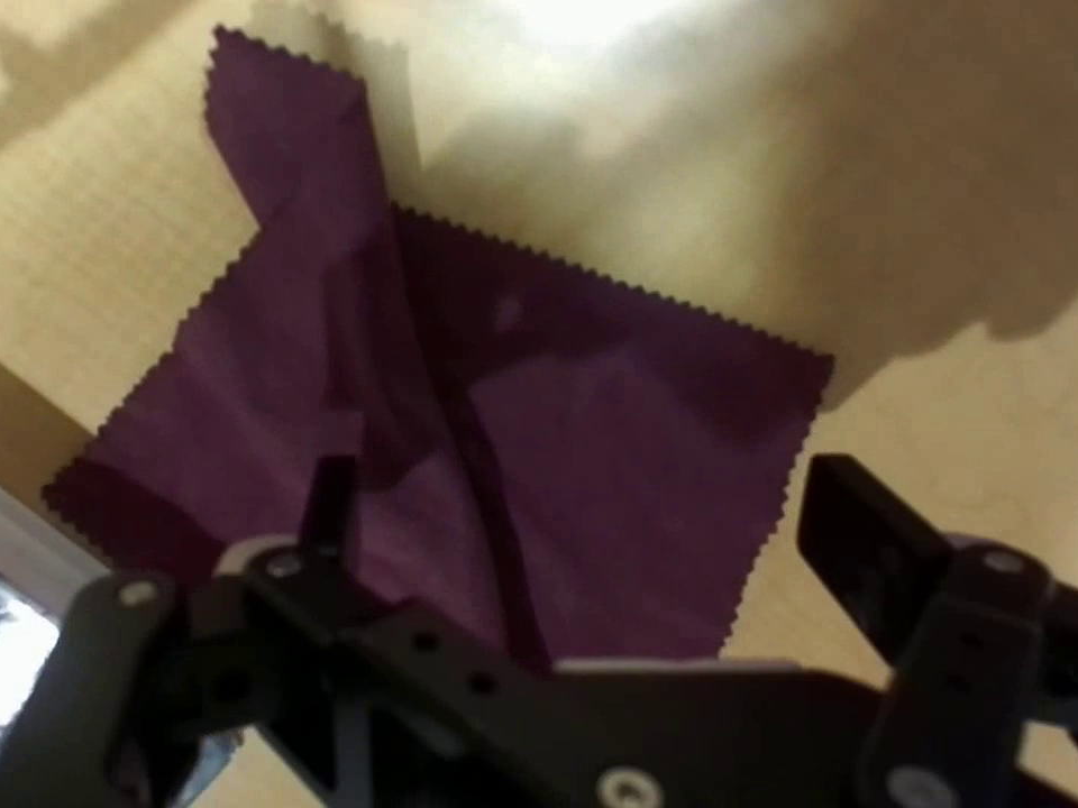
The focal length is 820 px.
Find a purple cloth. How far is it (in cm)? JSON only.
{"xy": [568, 419], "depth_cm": 18.7}
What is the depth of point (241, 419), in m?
0.179
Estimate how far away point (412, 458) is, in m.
0.181
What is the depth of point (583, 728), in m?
0.076
